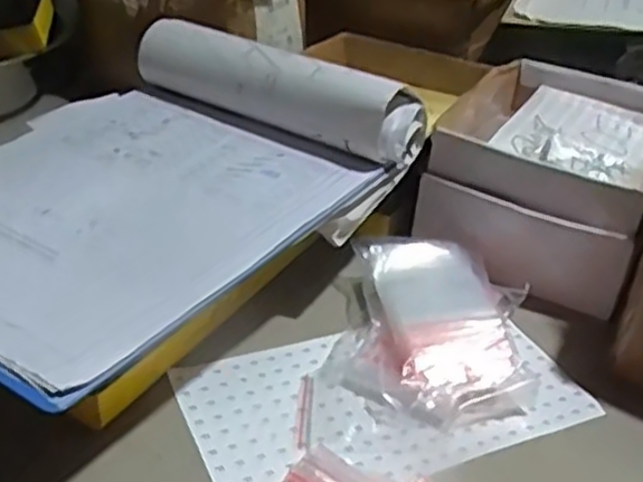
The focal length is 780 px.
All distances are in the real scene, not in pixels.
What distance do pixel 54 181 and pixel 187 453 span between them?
0.637 feet

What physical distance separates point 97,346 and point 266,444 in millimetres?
115

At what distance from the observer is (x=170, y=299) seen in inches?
15.48

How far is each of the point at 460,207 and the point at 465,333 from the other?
0.381 ft

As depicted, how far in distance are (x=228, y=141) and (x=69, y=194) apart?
12.1 cm

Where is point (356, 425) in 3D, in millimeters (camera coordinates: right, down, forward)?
(20, 105, 437)

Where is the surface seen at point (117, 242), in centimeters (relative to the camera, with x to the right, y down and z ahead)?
(-11.6, 0.1, 44.4)

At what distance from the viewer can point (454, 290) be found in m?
0.509

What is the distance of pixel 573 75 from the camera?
2.342ft

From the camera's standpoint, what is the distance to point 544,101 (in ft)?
2.325

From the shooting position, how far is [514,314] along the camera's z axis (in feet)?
1.756

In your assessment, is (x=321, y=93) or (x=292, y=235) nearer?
(x=292, y=235)

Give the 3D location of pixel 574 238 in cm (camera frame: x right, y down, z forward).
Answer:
(17.5, -0.1, 53.6)

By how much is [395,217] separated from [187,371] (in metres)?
0.215

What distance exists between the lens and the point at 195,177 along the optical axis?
50.6 cm

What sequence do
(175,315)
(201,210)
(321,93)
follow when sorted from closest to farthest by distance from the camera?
(175,315), (201,210), (321,93)

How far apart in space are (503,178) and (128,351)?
0.302 meters

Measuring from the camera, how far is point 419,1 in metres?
0.801

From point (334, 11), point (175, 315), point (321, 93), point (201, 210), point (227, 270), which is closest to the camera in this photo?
point (175, 315)

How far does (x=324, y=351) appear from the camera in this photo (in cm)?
49.3

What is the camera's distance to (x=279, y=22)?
74.3 centimetres

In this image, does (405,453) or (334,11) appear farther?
(334,11)
